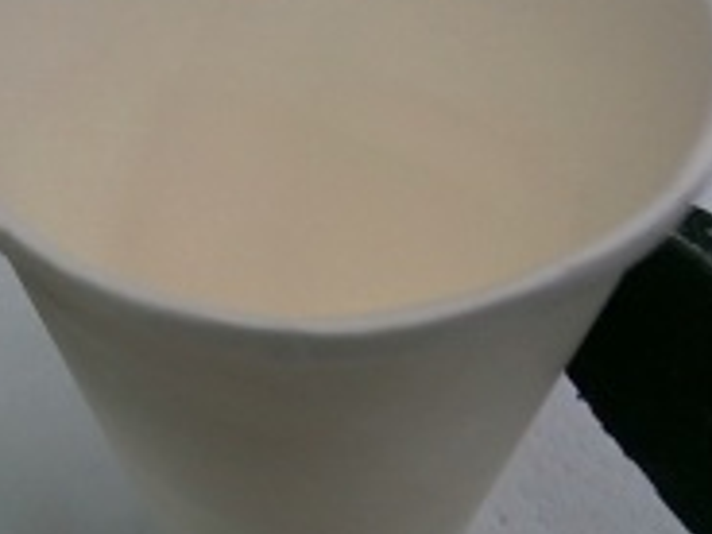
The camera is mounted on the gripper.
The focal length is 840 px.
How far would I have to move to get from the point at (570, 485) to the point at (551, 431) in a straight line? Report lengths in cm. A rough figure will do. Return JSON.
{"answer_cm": 1}

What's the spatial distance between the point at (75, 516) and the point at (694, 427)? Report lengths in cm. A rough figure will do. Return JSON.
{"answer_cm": 10}

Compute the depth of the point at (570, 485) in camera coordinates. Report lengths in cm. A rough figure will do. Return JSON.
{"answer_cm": 14}

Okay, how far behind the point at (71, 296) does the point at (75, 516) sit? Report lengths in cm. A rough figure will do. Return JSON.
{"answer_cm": 7}

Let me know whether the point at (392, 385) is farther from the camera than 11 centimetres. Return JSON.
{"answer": false}

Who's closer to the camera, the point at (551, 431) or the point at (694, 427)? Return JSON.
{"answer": "point at (694, 427)"}

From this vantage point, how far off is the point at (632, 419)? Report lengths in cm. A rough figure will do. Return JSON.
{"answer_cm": 10}

